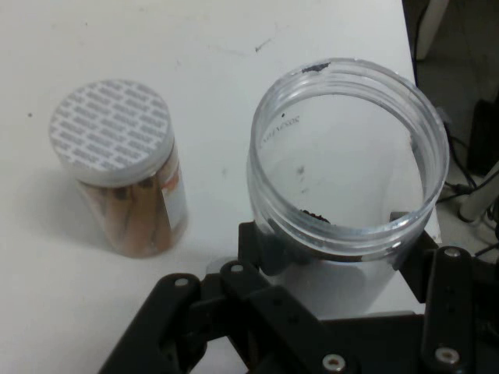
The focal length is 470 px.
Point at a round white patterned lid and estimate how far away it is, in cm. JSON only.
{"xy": [111, 132], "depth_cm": 24.9}
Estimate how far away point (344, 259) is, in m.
0.152
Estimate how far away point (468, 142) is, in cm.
106.7
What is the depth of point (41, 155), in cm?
37.8
